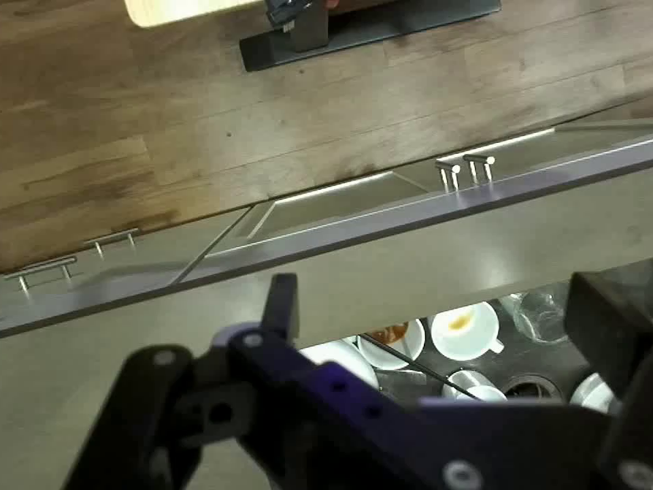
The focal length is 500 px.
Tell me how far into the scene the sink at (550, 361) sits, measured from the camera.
About 76 centimeters
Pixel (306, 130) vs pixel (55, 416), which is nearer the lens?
Pixel (55, 416)
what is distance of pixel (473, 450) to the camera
About 7 centimeters
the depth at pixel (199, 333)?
About 61 centimeters
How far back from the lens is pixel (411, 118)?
About 166 centimeters
